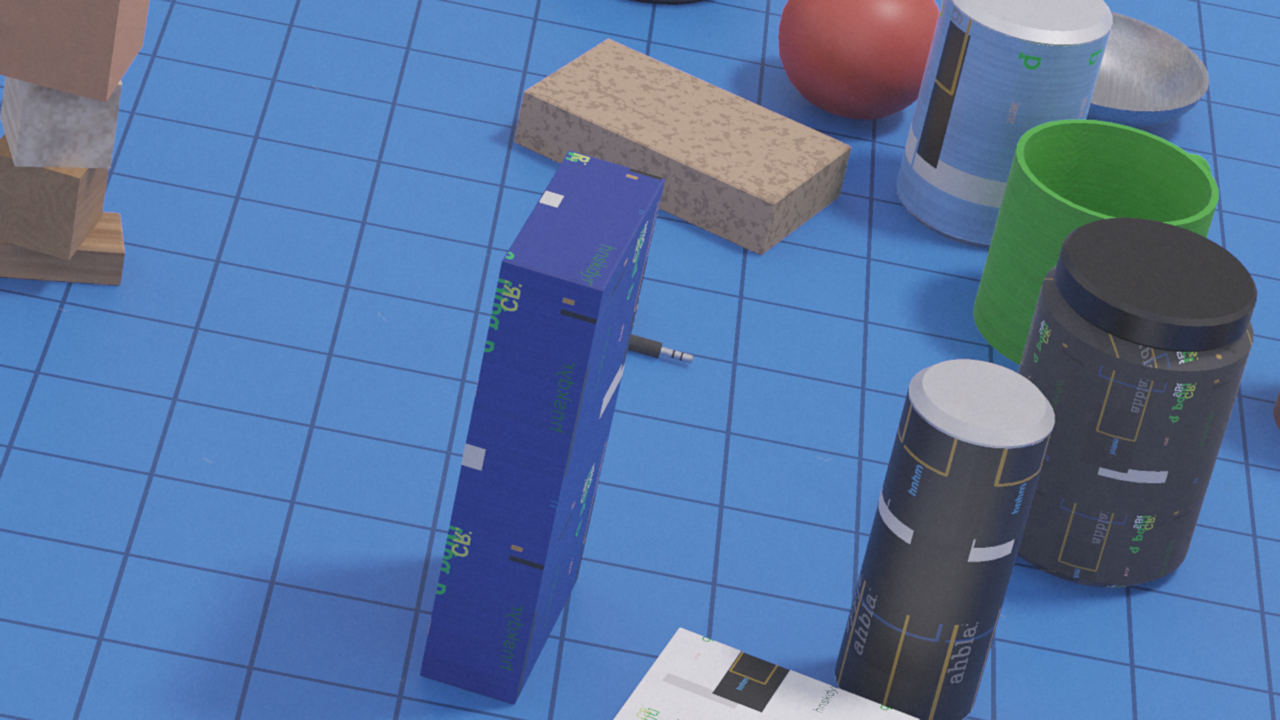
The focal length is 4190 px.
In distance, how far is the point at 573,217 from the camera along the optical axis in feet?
4.748

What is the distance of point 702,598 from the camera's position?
1582 millimetres

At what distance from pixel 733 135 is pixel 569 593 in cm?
33.9

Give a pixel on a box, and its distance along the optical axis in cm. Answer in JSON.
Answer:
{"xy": [540, 424], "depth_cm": 144.2}

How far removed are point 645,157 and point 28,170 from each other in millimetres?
296

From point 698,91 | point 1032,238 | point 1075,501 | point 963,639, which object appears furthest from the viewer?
point 698,91

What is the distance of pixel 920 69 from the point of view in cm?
190.1

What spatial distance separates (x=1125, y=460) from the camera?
1.601 metres

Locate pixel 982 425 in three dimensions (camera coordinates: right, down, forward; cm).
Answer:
(12.0, 2.3, 146.5)

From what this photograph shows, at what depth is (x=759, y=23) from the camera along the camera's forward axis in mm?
1997

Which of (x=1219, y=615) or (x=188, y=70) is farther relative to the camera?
(x=188, y=70)

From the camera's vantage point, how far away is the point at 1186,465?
1.610 metres

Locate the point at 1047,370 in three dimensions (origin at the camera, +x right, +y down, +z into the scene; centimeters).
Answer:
(15.6, 0.4, 160.4)

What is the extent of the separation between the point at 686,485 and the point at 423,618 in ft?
0.501

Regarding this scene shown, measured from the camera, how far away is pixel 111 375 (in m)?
1.635

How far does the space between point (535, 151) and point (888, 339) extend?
0.190 meters

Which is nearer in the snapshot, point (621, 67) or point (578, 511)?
point (578, 511)

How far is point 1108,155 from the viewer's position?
1.804 metres
